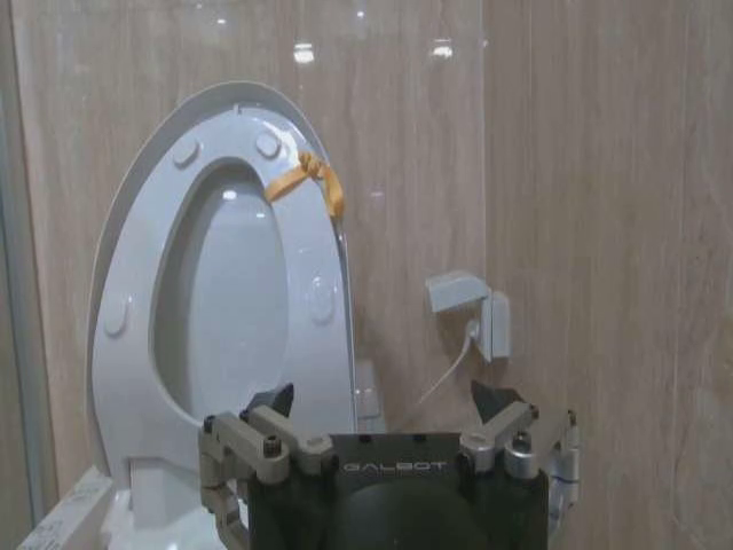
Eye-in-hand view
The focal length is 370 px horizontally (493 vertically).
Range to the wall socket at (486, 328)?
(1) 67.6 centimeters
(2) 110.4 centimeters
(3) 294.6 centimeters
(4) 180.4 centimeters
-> (1)
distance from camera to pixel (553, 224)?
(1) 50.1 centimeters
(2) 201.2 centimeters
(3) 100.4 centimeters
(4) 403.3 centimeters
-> (1)
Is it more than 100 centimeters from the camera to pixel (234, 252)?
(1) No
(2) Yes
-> (1)
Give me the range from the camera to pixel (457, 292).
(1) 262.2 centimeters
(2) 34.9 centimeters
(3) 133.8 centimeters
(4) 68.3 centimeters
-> (4)
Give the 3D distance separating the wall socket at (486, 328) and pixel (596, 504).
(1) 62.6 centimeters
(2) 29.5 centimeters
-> (2)
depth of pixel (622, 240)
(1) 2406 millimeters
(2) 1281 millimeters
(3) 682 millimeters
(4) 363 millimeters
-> (4)
